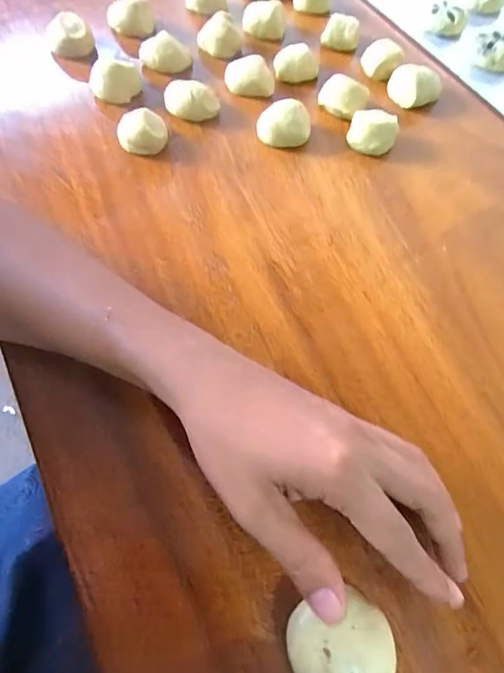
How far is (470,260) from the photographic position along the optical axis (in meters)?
0.343

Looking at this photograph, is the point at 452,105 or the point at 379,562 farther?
the point at 452,105

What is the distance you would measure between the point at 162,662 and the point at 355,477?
0.136 m

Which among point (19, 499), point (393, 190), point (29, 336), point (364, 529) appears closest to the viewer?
point (364, 529)

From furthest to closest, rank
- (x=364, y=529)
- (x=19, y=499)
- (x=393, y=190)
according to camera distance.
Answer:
(x=19, y=499), (x=393, y=190), (x=364, y=529)

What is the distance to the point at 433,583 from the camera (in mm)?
206

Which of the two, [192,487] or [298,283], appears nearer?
[192,487]

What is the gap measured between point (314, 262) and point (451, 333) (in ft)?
0.359

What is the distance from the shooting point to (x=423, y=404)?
289 mm

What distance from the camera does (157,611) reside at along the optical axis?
0.233m

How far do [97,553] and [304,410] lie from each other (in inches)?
5.37

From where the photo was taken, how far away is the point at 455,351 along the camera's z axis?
0.996ft

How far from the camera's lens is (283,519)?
0.207m

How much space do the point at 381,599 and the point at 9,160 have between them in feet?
1.396

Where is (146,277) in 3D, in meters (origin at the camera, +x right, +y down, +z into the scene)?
(-0.078, -0.043, 0.329)

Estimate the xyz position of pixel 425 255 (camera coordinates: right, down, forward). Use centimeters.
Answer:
(13.3, -6.3, 34.5)

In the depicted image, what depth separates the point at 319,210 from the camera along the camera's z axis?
369mm

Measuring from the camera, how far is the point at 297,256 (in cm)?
34.5

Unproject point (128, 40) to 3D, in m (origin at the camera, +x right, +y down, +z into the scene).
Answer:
(-0.126, -0.302, 0.458)

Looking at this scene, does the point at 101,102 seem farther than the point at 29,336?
Yes

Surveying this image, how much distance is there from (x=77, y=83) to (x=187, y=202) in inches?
7.32

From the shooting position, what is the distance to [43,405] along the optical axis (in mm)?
280

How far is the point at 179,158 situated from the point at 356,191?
0.511ft
